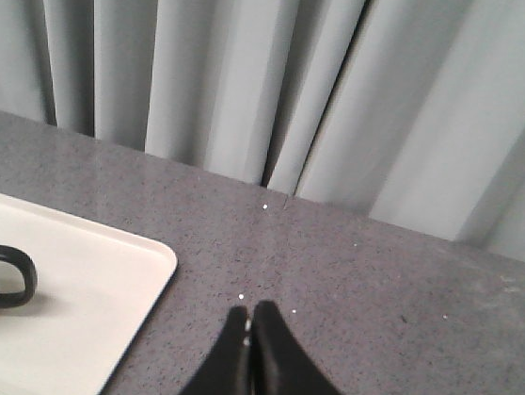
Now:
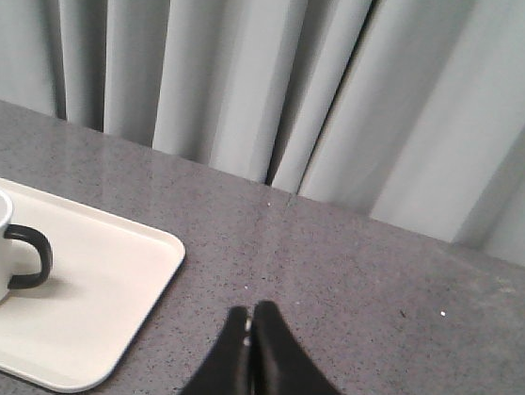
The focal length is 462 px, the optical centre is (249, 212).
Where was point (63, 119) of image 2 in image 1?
[53, 125]
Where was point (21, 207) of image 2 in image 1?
[7, 220]
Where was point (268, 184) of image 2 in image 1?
[264, 186]
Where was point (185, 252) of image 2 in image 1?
[178, 261]
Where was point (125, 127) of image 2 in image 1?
[117, 132]
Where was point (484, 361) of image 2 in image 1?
[488, 367]
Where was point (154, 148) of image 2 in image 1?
[147, 152]
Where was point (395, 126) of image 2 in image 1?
[393, 123]
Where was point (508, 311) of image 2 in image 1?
[513, 312]
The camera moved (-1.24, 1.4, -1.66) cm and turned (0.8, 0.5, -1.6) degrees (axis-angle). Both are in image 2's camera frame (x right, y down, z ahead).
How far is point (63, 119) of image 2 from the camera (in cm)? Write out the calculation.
Same point in image 1: (53, 125)
Lens distortion: small
Corrected for the turn = (53, 125) rotated by (-0.8, -0.5, 1.6) degrees = (51, 126)
Shift in x = 51 - 63 = -12 px
Pixels from centre = 51 - 249 = -198 px
Depth = (focal length * move right - pixels from centre * move ahead) / shift = (462 * (-1.24) - (-198) * (-1.66)) / (-12) = (-572.88 - 328.68) / (-12) = -901.56 / (-12) = 75.1 cm
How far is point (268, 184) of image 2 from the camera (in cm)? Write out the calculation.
Same point in image 1: (264, 186)
Lens distortion: small
Corrected for the turn = (264, 186) rotated by (-0.8, -0.5, 1.6) degrees = (261, 193)
Shift in y = 193 - 184 = 9 px, too small to triangulate
Depth: about 72.0 cm
